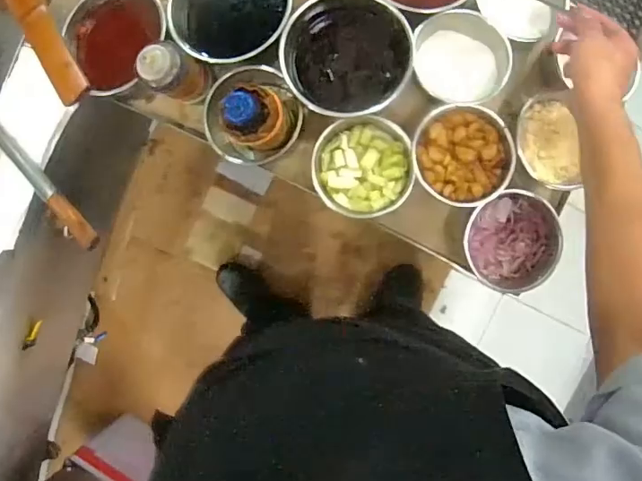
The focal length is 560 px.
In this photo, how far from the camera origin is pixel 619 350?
39.8cm

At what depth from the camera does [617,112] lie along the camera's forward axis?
1.531 feet

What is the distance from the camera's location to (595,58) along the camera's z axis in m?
0.490

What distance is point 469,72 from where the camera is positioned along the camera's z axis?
0.665 m

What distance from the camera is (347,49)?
0.640m

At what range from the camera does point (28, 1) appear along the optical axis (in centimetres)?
48.9

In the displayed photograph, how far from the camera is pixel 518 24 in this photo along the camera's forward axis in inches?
25.24

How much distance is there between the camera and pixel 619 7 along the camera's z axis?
1.342 metres

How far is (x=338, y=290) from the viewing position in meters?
1.461
